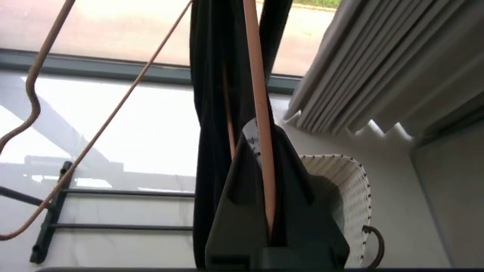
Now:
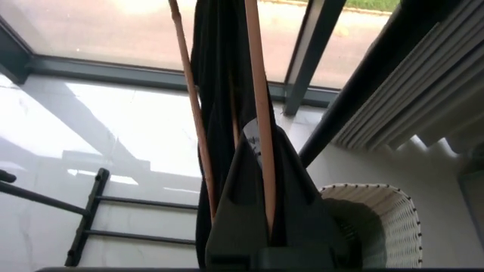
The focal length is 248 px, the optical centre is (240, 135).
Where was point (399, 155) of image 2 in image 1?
[358, 137]
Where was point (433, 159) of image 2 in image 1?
[388, 139]
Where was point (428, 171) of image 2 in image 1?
[384, 149]
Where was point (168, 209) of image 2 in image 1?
[138, 197]
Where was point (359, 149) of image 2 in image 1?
[323, 132]
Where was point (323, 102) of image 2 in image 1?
[287, 90]
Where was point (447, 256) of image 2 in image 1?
[401, 223]
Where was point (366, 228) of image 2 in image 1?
[328, 200]
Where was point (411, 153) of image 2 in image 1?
[368, 134]
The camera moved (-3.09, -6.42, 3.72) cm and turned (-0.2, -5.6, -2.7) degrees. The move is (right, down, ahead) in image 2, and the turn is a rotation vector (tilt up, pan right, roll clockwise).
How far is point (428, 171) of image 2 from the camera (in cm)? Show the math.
Match in image 1: (384, 149)
Lens distortion: small
With the camera's turn undone = (384, 149) rotated by (0.2, 5.6, 2.7) degrees = (418, 157)
Shift in y = 157 - 171 = -14 px
Pixels from centre = 157 - 135 = 22 px
Depth = (focal length * move down - pixels from centre * move ahead) / shift = (248 * (-6.42) - 22 * 3.72) / (-14) = (-1592.16 - 81.84) / (-14) = -1674 / (-14) = 119.6 cm
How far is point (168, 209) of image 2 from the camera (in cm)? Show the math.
Match in image 1: (138, 197)
Lens distortion: small
With the camera's turn undone = (138, 197) rotated by (0.2, 5.6, 2.7) degrees = (163, 190)
Shift in y = 190 - 209 = -19 px
Pixels from centre = 190 - 135 = 55 px
Depth = (focal length * move down - pixels from centre * move ahead) / shift = (248 * (-6.42) - 55 * 3.72) / (-19) = (-1592.16 - 204.6) / (-19) = -1796.76 / (-19) = 94.6 cm
